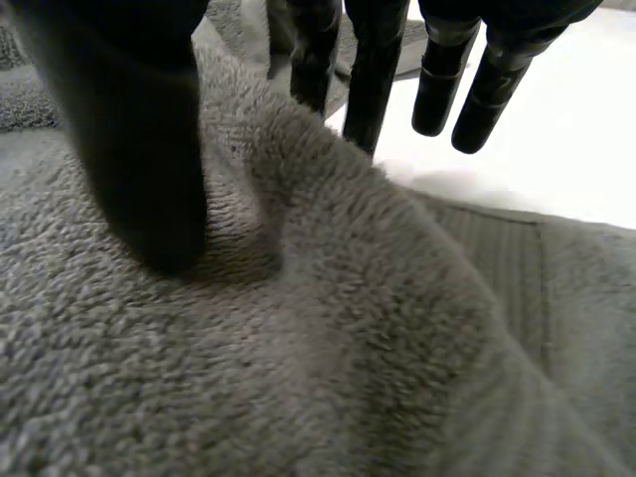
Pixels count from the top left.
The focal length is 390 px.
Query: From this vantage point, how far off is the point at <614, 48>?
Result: 38.9 centimeters
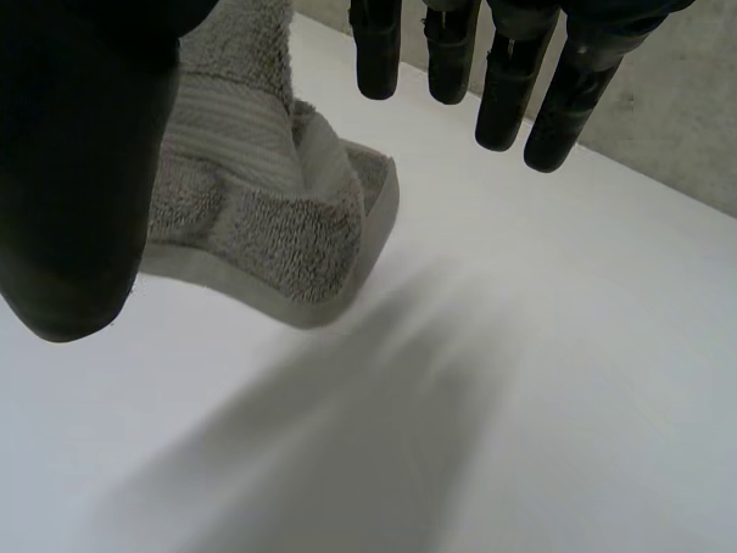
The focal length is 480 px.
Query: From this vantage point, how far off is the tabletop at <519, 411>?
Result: 33.4 centimeters
